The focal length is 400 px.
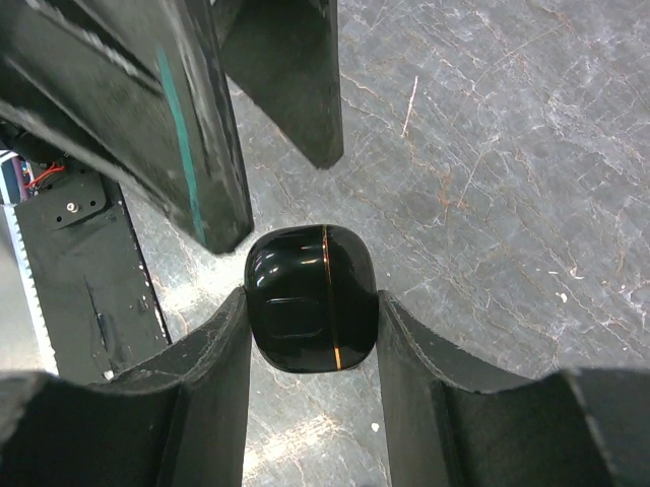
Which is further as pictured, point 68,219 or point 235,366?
point 68,219

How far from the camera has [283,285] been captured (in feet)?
0.416

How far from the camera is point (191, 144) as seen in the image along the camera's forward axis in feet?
0.262

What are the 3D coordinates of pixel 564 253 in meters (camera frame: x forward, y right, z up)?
(0.357, 0.219, -0.008)

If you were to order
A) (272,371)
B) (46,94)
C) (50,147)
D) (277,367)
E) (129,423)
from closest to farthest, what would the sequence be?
1. (129,423)
2. (46,94)
3. (277,367)
4. (272,371)
5. (50,147)

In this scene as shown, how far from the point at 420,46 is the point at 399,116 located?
0.082m

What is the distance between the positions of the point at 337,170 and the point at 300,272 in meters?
0.284

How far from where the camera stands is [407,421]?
3.56 inches

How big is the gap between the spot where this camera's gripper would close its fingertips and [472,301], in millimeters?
253

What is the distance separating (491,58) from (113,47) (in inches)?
16.39

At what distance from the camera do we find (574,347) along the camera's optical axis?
34.2 centimetres

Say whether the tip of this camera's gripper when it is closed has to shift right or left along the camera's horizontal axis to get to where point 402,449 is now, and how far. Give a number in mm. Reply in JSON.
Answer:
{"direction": "right", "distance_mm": 22}

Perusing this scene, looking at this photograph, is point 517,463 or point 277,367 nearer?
point 517,463

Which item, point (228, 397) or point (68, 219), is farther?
point (68, 219)

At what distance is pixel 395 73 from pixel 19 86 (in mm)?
384

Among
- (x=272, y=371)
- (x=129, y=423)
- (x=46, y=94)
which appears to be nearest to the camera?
(x=129, y=423)

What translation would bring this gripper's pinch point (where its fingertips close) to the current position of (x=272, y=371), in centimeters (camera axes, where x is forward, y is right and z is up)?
(21.9, -4.5, -9.8)

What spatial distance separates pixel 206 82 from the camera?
7.4cm

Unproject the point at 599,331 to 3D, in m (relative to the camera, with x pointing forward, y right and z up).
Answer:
(0.342, 0.241, -0.076)

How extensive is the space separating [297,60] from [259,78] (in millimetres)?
17

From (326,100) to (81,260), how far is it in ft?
1.200

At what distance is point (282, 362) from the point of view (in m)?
0.136

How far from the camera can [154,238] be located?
0.407 m

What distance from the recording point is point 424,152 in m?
0.390

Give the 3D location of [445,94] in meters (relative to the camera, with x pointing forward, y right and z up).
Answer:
(0.399, 0.123, 0.151)

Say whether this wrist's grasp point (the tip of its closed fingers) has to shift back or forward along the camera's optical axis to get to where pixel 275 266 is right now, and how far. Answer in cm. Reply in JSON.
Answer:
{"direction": "back", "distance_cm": 2.2}

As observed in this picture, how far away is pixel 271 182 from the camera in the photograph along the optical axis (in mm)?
403
